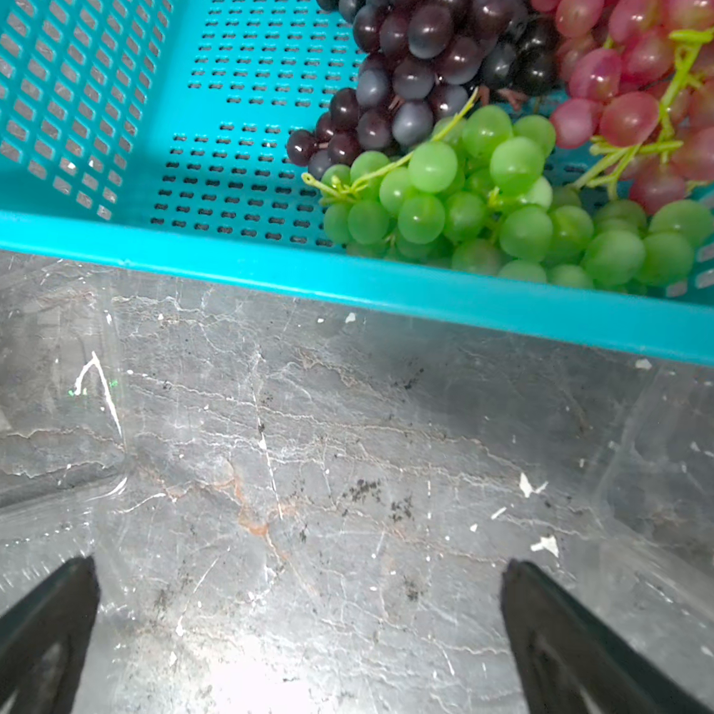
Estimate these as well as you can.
Query: What planar nudge makes the fingers point straight at the teal basket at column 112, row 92?
Result: left: 4.5 inches, up: 3.9 inches
Query: What is the forward (approach-axis) distance from the jaw tips to the teal basket?
Result: roughly 8.6 inches
